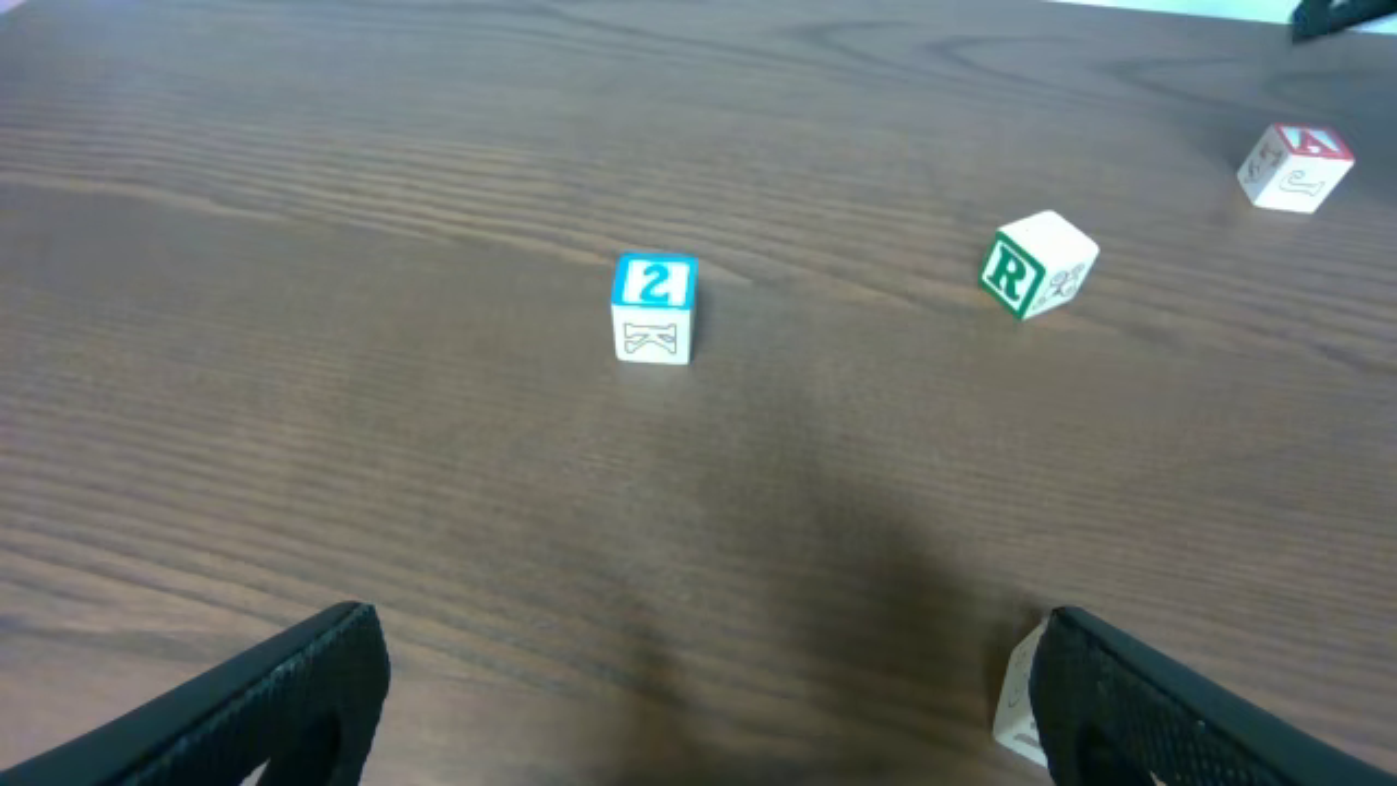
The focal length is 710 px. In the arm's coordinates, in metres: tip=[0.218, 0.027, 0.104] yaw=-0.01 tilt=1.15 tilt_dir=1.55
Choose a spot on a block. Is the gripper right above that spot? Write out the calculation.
Block: at (1297, 164)
Going straight down, the gripper lands: below the image
Error right in the image ≈ 0.287 m
Error up in the image ≈ 0.268 m
Image right, in the arm's axes = (cos(yaw), sin(yaw)) = (cos(-0.01), sin(-0.01)) = (1.000, -0.010)
Image up, in the arm's axes = (-sin(yaw), cos(yaw)) = (0.010, 1.000)
Move = error right × image right + error up × image up = 0.287 × (1.000, -0.010) + 0.268 × (0.010, 1.000) = (0.290, 0.265) m
Goal = tip + move = (0.218, 0.027) + (0.290, 0.265) = (0.508, 0.292) m
Length of the move = √(0.290² + 0.265²) = 0.393 m
Lined up (within 0.02 m)? 0.393 ≥ 0.02, so no
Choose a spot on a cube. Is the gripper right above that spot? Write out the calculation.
Cube: at (658, 276)
Going straight down, the gripper lands: below the image
Error right in the image ≈ -0.015 m
Error up in the image ≈ 0.168 m
Image right, in the arm's axes = (cos(yaw), sin(yaw)) = (cos(-0.01), sin(-0.01)) = (1.000, -0.010)
Image up, in the arm's axes = (-sin(yaw), cos(yaw)) = (0.010, 1.000)
Move = error right × image right + error up × image up = -0.015 × (1.000, -0.010) + 0.168 × (0.010, 1.000) = (-0.013, 0.168) m
Goal = tip + move = (0.218, 0.027) + (-0.013, 0.168) = (0.205, 0.195) m
Length of the move = √((-0.013)² + 0.168²) = 0.169 m
Lined up (within 0.02 m)? 0.169 ≥ 0.02, so no
